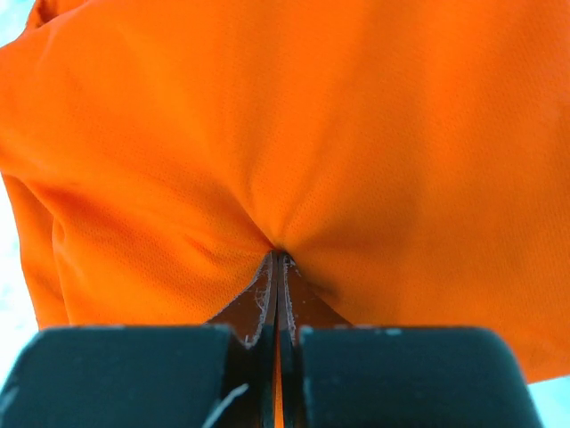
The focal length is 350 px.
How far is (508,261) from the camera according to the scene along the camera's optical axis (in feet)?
0.40

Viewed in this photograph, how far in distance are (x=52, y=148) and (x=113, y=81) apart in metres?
0.04

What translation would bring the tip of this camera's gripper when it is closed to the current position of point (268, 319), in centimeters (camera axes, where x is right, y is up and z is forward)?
(-0.2, -0.4, -6.6)

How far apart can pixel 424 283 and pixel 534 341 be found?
45 mm

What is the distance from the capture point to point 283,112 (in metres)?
0.13

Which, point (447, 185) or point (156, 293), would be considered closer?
point (447, 185)

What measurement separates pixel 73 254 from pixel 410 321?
14.4 centimetres

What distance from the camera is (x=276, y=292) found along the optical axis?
10.3 cm

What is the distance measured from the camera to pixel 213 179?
5.53 inches

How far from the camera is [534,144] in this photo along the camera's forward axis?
4.54 inches

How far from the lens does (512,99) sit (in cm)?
11.5

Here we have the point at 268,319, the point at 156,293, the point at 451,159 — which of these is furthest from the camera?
the point at 156,293

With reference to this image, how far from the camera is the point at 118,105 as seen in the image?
147 millimetres

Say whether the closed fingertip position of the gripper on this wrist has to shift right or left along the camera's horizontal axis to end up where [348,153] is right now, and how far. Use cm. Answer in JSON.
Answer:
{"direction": "right", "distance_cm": 2.6}

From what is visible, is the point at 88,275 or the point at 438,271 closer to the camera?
the point at 438,271

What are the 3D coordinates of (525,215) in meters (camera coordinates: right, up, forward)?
(0.084, 0.000, 0.119)

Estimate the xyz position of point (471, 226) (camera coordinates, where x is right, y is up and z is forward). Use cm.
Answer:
(6.7, -0.4, 12.4)

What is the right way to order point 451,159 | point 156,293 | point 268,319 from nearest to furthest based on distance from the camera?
point 268,319 → point 451,159 → point 156,293

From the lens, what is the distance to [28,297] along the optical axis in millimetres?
184

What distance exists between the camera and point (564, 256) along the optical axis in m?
0.12

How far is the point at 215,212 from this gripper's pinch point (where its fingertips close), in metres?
0.03

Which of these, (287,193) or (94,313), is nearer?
(287,193)

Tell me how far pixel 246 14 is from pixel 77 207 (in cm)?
10.8

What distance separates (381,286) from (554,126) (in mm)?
79

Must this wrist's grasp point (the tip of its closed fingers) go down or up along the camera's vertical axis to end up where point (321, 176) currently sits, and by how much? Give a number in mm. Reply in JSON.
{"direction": "up", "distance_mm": 35}

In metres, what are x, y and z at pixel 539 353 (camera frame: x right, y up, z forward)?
(0.095, -0.051, 0.128)

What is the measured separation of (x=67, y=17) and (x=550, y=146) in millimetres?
191
